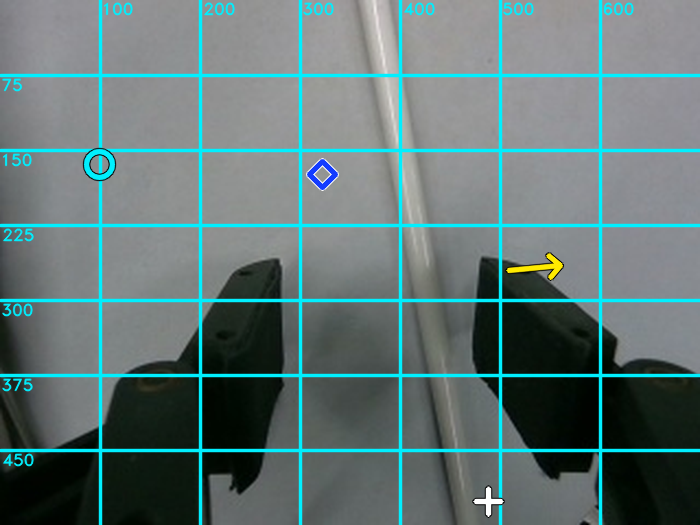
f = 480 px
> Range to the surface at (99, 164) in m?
0.111
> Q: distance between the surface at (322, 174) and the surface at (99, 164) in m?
0.053
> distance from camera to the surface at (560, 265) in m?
0.117
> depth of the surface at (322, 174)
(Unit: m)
0.114
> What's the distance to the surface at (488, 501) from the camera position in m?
0.119
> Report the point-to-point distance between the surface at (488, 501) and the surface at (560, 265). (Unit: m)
0.062
